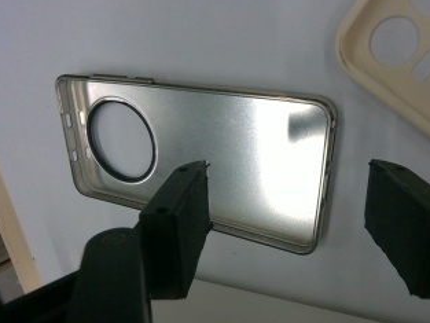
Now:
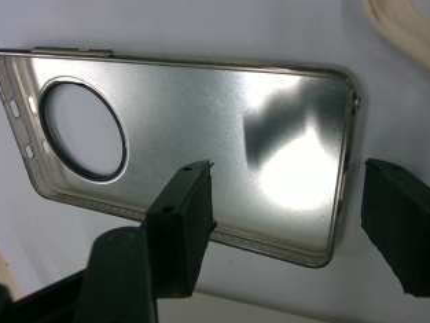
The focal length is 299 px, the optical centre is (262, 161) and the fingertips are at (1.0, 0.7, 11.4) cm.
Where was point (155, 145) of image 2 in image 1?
[179, 152]
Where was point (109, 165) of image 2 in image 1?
[139, 169]
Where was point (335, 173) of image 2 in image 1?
[318, 175]
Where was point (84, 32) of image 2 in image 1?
[130, 64]
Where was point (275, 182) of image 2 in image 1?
[273, 183]
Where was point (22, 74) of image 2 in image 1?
[78, 94]
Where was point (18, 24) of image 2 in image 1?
[81, 56]
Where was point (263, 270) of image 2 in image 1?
[261, 259]
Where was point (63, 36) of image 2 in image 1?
[114, 66]
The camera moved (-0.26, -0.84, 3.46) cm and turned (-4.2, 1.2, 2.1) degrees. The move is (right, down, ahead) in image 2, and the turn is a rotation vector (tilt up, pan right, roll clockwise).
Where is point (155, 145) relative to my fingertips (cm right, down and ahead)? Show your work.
Match in image 1: (179, 152)
Lens distortion: small
Without the rotation = (179, 152) rotated by (4.2, -1.2, -2.1) degrees = (171, 133)
Parallax in x = 171 - 155 = 16 px
Pixels from centre = 171 - 262 = -91 px
Depth = (focal length * move right - pixels from centre * move ahead) / parallax = (299 * (-0.26) - (-91) * 3.46) / 16 = (-77.74 - (-314.86)) / 16 = 237.12 / 16 = 14.8 cm
Right of the camera = (x - centre x) * depth / focal length = (155 - 262) * 14.8 / 299 = -5.3 cm
Down from the camera = (y - centre y) * depth / focal length = (145 - 161) * 14.8 / 299 = -0.8 cm
Offset = (right, down, depth) - fingertips = (-5.3, -0.8, 14.8) - (1.0, 0.7, 11.4) = (-6.3, -1.5, 3.4) cm
Between the fingers? no
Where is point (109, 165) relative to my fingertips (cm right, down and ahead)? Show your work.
Match in image 1: (139, 169)
Lens distortion: small
Without the rotation = (139, 169) rotated by (4.2, -1.2, -2.1) degrees = (132, 152)
Parallax in x = 132 - 109 = 23 px
Pixels from centre = 132 - 262 = -130 px
Depth = (focal length * move right - pixels from centre * move ahead) / parallax = (299 * (-0.26) - (-130) * 3.46) / 23 = (-77.74 - (-449.8)) / 23 = 372.06 / 23 = 16.2 cm
Right of the camera = (x - centre x) * depth / focal length = (109 - 262) * 16.2 / 299 = -8.3 cm
Down from the camera = (y - centre y) * depth / focal length = (165 - 161) * 16.2 / 299 = 0.2 cm
Offset = (right, down, depth) - fingertips = (-8.3, 0.2, 16.2) - (1.0, 0.7, 11.4) = (-9.3, -0.5, 4.8) cm
Between the fingers? no
